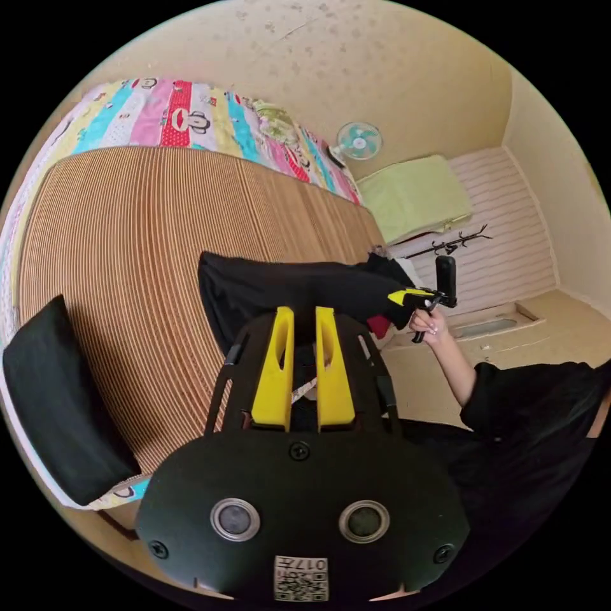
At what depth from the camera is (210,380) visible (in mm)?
309

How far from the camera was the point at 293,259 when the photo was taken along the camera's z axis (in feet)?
1.722

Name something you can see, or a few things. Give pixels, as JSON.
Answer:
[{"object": "limp black cloth pants", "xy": [286, 289]}, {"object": "ribbed bamboo mat", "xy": [127, 254]}, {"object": "cartoon sheet", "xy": [184, 118]}, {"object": "fan", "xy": [358, 140]}]
